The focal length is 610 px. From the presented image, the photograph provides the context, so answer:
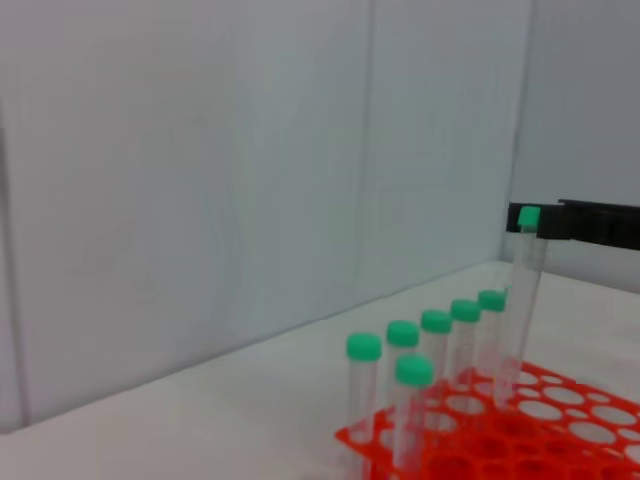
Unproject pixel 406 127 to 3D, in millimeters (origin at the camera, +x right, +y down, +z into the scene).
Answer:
(112, -139, 734)

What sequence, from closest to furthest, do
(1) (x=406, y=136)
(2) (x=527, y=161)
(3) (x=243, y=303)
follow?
(3) (x=243, y=303) → (1) (x=406, y=136) → (2) (x=527, y=161)

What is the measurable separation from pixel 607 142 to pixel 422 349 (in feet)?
2.002

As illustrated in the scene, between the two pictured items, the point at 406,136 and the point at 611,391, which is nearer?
the point at 611,391

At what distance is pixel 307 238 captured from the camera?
65.1 centimetres

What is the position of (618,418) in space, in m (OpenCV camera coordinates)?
(0.217, 0.125, 0.437)

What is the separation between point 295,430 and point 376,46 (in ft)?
1.350

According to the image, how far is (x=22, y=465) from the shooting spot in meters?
0.410

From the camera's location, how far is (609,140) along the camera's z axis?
86.9 cm

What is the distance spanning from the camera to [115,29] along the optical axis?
1.470ft

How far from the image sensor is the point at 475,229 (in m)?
0.920

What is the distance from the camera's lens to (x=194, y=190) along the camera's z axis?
0.531m

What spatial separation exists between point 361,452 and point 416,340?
0.075 metres

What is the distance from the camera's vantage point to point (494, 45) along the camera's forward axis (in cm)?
83.7

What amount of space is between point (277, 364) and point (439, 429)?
0.699 ft

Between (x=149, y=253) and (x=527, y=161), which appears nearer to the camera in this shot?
(x=149, y=253)

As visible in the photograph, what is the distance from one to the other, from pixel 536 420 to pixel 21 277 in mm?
373

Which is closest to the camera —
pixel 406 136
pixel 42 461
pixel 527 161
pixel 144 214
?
pixel 42 461

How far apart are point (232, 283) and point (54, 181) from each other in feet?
0.655

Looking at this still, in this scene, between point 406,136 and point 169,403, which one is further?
point 406,136

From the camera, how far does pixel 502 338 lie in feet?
1.516

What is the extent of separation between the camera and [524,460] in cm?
37.6

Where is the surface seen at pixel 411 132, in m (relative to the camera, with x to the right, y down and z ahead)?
(0.120, -0.135, 0.745)
